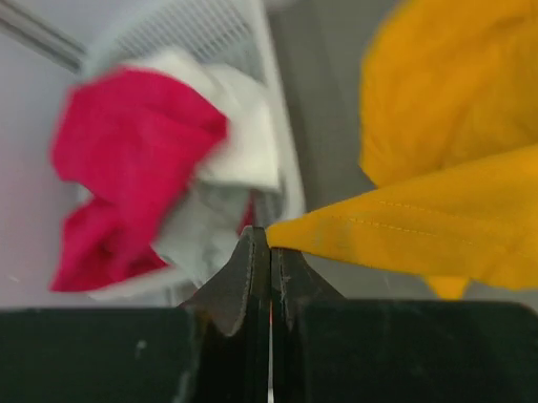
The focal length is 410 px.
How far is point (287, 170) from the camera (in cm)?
34.9
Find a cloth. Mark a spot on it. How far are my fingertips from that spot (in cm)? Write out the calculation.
Where the fingertips would meet: pixel (269, 237), depth ≈ 14.9 cm
Cloth: pixel (136, 134), depth ≈ 36.1 cm
Forward = object depth - fingertip depth = 36.1 - 14.9 = 21.2 cm
Right of the fingertips ≈ -12.1 cm
Down from the fingertips ≈ -6.4 cm
Total distance = sqrt(forward^2 + right^2 + down^2) = sqrt(21.2^2 + (-12.1)^2 + (-6.4)^2) = 25.2 cm
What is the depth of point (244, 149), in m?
0.403
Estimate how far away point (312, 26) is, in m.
0.513
